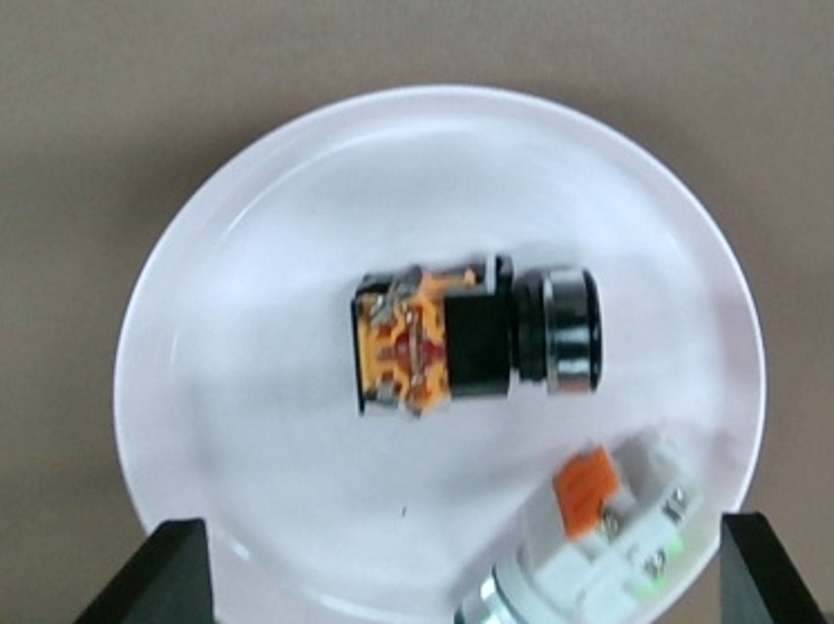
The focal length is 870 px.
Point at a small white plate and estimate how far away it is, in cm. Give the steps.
Position in the image: (354, 526)
Endpoints: (117, 392), (763, 392)
Apparent size = 763 - 117 = 646 px
Physical size: about 18.6 cm
Distance = focal length * physical size / apparent size = 870 * 18.6 / 646 = 25.0 cm
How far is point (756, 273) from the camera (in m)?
0.268
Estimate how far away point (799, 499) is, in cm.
28.4
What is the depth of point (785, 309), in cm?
27.1
